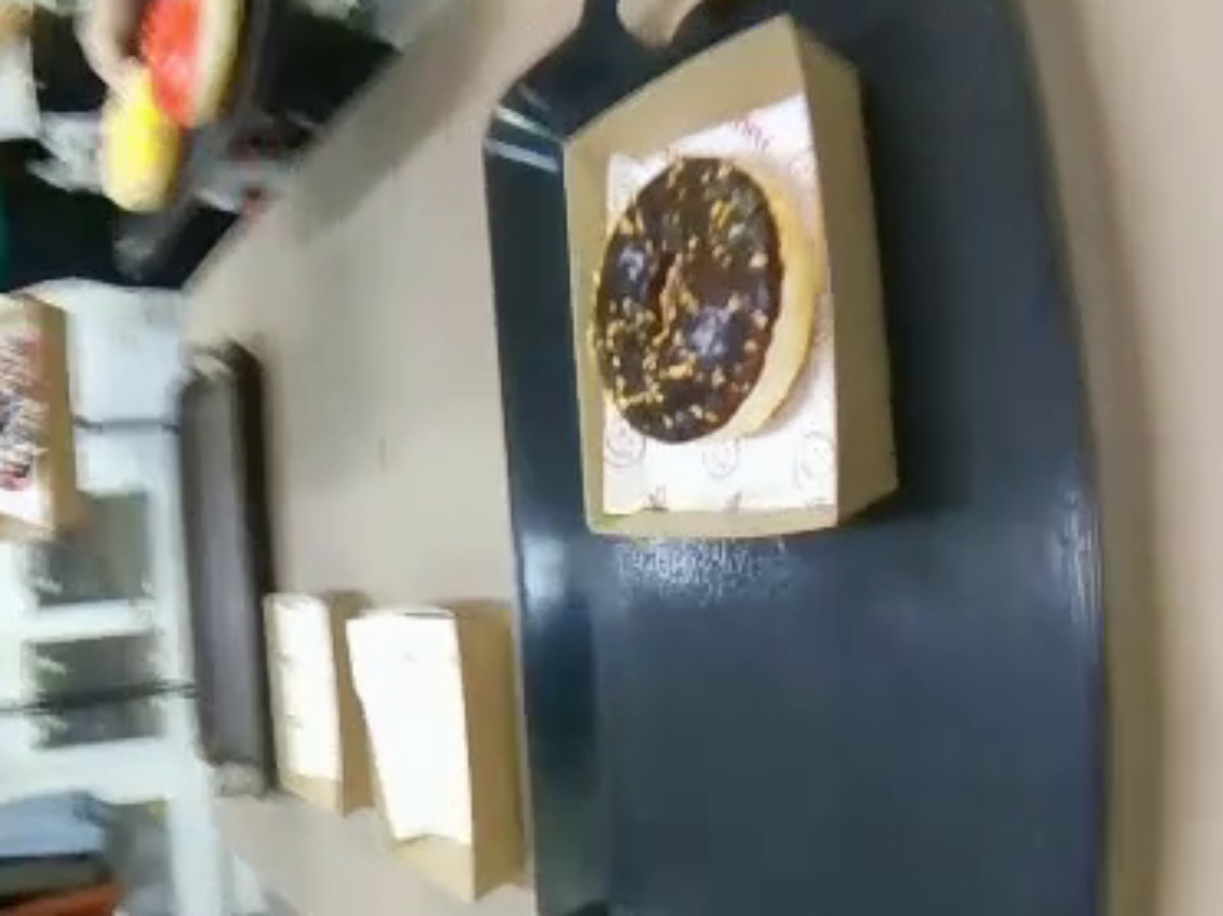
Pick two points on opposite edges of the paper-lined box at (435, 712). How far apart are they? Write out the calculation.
Actual size: about 14.9 cm
Edges: (429, 607), (447, 886)
Apparent size = sqrt((447 - 429)^2 + (886 - 607)^2) = 280 px
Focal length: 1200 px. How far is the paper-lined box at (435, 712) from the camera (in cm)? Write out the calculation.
Distance from the camera = focal length * actual size / apparent size = 1200 * 14.9 / 280 = 63.9 cm
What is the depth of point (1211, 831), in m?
0.239
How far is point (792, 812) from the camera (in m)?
0.379
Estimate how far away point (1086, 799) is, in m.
0.262
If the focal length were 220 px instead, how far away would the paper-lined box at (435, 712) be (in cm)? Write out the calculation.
Distance from the camera = focal length * actual size / apparent size = 220 * 14.9 / 280 = 11.7 cm
